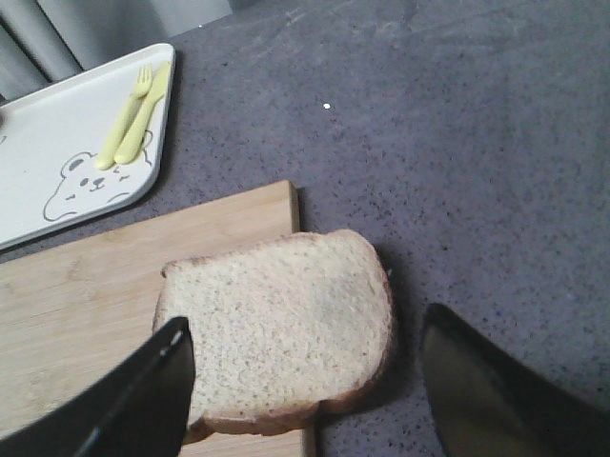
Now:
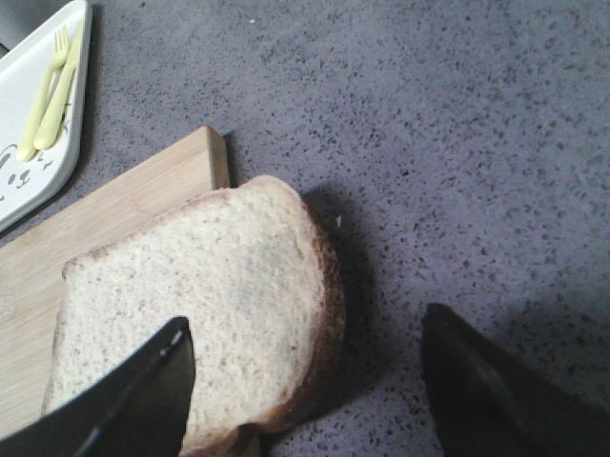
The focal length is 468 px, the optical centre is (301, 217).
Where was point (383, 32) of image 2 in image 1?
[435, 142]
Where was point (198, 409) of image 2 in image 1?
[286, 386]
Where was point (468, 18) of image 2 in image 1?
[502, 149]
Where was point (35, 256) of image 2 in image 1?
[119, 252]
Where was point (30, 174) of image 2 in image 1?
[105, 182]
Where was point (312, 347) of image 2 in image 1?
[380, 355]
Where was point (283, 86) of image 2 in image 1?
[350, 162]
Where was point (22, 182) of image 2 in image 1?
[95, 187]
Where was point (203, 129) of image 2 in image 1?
[285, 182]
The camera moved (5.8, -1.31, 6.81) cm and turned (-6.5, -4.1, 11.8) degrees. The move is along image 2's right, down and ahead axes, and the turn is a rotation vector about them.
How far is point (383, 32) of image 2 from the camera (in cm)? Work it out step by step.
Same point in image 1: (435, 142)
Lens distortion: small
With the camera's turn undone = (435, 142) rotated by (6.5, 4.1, -11.8) degrees = (451, 53)
Shift in x = 451 - 383 = 68 px
Pixels from centre = 451 - 301 = 150 px
Depth = (focal length * move right - pixels from centre * move ahead) / shift = (468 * 5.8 - 150 * 6.81) / 68 = (2714.4 - 1021.5) / 68 = 1692.9 / 68 = 24.9 cm
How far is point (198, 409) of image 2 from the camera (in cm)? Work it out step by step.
Same point in image 1: (286, 386)
Lens distortion: small
With the camera's turn undone = (286, 386) rotated by (6.5, 4.1, -11.8) degrees = (348, 325)
Shift in x = 348 - 198 = 150 px
Pixels from centre = 348 - 301 = 47 px
Depth = (focal length * move right - pixels from centre * move ahead) / shift = (468 * 5.8 - 47 * 6.81) / 150 = (2714.4 - 320.07) / 150 = 2394.33 / 150 = 16.0 cm
